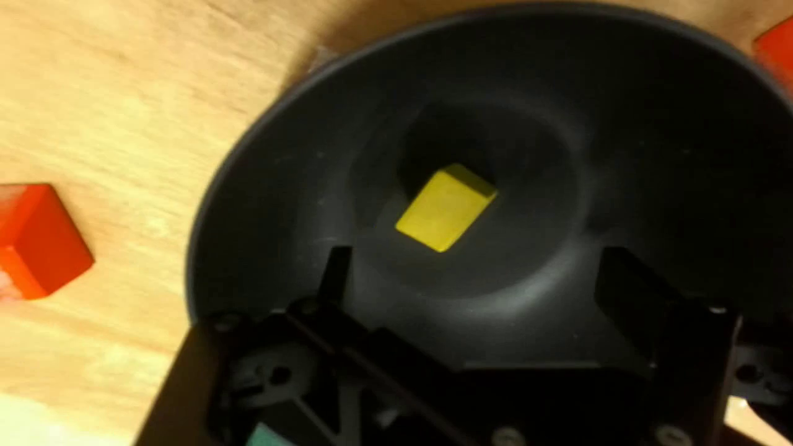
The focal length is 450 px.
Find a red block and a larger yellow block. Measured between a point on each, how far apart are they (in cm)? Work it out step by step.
Red block: pixel (45, 256), depth ≈ 16.3 cm
Larger yellow block: pixel (453, 200), depth ≈ 15.1 cm
Offset across the image ≈ 14.6 cm
Depth offset = 16.3 - 15.1 = 1.2 cm
Total distance = √(offset across the image² + depth offset²) = √(14.6² + 1.2²) = 14.6 cm
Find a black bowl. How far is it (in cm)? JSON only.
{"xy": [617, 119], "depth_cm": 14.2}
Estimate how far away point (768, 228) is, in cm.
12.8
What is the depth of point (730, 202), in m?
0.135
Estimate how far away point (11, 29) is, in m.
0.141
